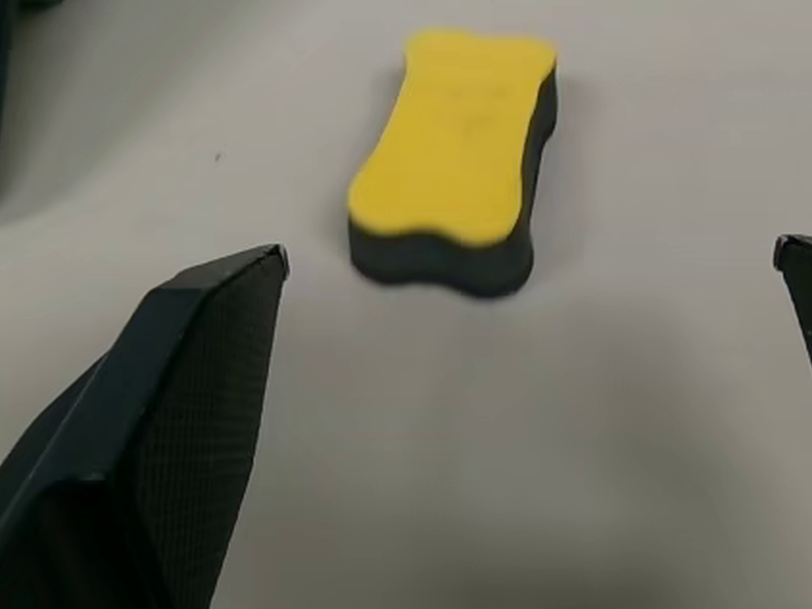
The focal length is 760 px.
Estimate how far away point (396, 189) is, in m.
0.15
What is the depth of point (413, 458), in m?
0.12
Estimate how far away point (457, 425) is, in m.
0.13
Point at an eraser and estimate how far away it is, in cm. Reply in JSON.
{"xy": [452, 156], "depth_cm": 15.2}
